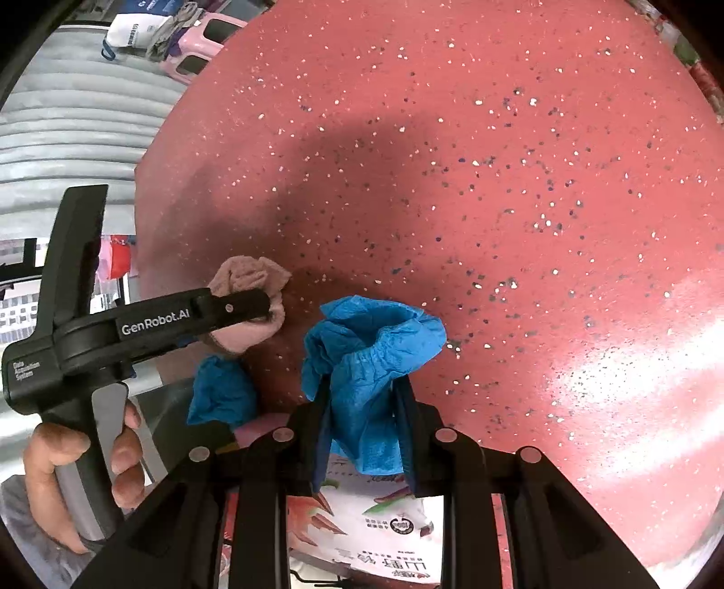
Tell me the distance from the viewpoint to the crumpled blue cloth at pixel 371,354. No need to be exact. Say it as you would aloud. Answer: Four inches
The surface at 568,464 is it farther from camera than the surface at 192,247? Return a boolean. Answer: False
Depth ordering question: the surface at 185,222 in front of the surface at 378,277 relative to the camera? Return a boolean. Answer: False
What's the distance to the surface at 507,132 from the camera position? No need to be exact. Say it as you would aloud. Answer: Five inches
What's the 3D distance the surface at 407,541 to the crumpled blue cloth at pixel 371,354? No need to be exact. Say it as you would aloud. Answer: Four inches
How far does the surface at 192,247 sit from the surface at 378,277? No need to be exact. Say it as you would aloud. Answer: Nine inches
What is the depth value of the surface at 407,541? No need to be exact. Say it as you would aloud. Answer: Four inches
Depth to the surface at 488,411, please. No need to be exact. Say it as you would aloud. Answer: Six inches
